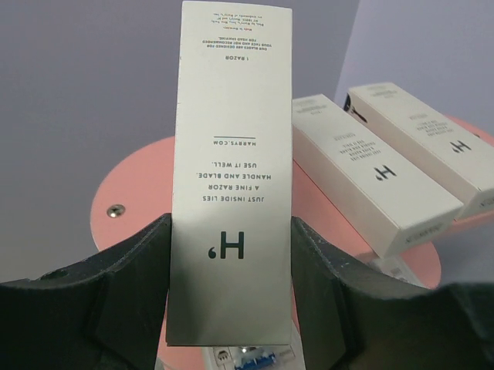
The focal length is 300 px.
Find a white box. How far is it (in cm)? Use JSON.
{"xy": [397, 207], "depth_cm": 19.2}
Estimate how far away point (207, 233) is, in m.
0.136
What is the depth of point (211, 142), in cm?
14.4
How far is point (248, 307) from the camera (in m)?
0.133
